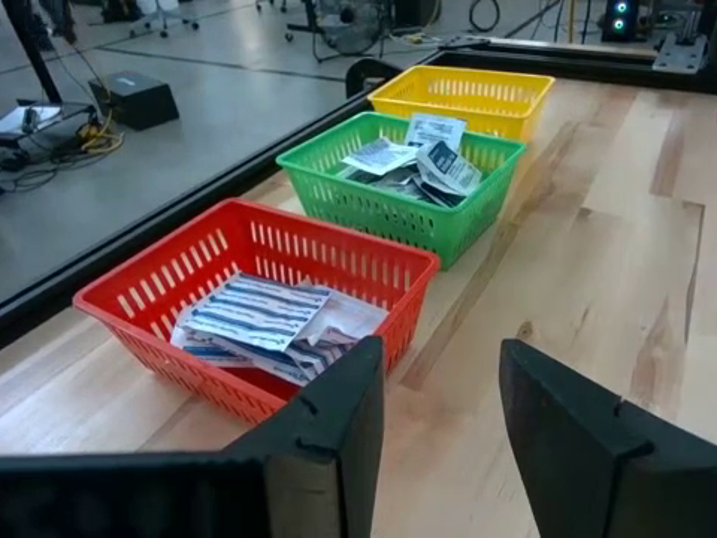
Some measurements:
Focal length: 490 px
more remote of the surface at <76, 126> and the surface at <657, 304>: The surface at <76, 126>
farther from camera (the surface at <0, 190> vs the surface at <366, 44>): The surface at <366, 44>
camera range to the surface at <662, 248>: 0.3 m
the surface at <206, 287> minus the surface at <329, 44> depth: -3.5 m
